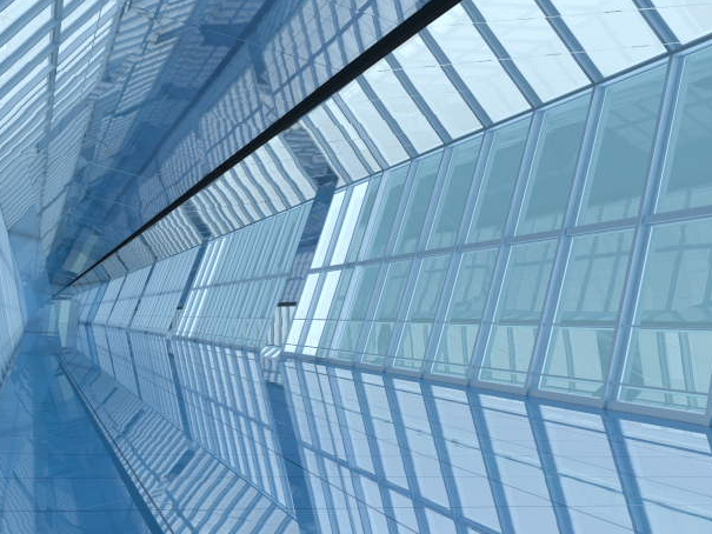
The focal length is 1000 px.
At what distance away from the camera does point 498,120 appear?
58.8 ft

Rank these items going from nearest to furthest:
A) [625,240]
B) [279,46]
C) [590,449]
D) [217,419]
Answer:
1. [590,449]
2. [217,419]
3. [279,46]
4. [625,240]

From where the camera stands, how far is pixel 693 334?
134ft

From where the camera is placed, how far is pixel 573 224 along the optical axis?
14875 mm

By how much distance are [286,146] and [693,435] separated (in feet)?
29.9

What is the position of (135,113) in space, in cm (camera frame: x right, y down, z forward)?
(-352, -240, 1581)

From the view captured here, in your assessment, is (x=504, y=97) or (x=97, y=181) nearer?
(x=504, y=97)

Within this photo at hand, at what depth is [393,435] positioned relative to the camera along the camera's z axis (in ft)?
28.0

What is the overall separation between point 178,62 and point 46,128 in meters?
7.61

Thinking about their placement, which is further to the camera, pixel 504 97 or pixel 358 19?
pixel 504 97

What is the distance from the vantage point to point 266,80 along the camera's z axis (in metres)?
12.2

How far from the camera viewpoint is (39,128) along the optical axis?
19097 millimetres

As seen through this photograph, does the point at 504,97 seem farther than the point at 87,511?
Yes

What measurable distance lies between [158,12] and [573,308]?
97.5 feet

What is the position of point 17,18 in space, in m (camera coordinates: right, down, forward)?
(-4.19, -2.99, 11.86)

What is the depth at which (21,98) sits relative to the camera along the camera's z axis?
16.6 m

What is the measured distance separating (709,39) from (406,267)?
2718 cm

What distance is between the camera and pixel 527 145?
17.0m

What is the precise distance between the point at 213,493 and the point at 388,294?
113 ft

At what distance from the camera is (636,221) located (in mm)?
13125

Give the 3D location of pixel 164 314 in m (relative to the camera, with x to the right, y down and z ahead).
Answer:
(-10.47, 2.40, 56.68)

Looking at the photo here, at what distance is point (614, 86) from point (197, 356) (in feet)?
84.0

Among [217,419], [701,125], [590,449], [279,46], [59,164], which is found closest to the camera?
[590,449]
